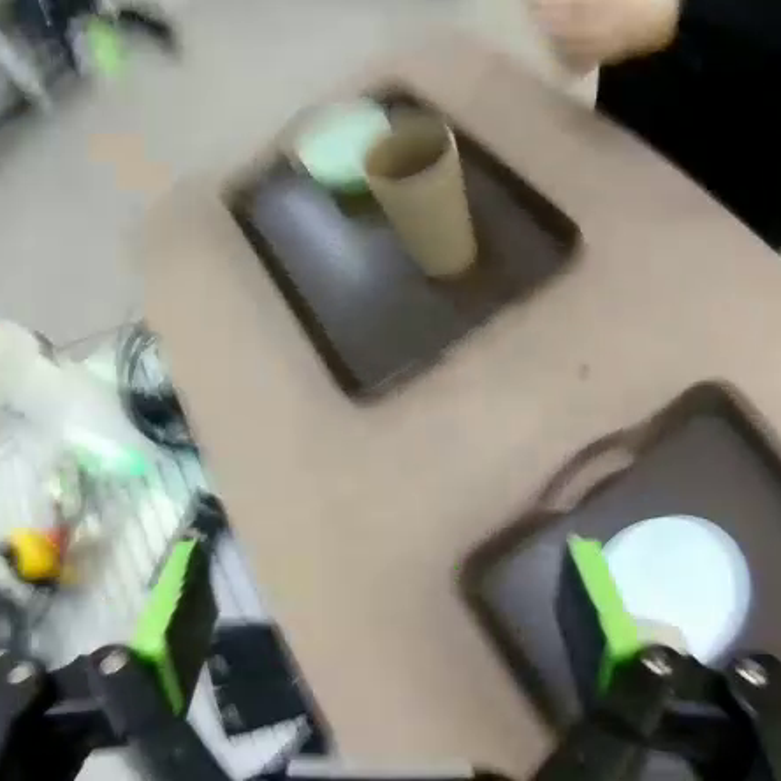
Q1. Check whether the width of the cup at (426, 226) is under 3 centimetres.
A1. no

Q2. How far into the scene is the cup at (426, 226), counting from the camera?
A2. 56.4 centimetres

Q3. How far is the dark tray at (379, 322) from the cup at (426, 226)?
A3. 12.4 centimetres

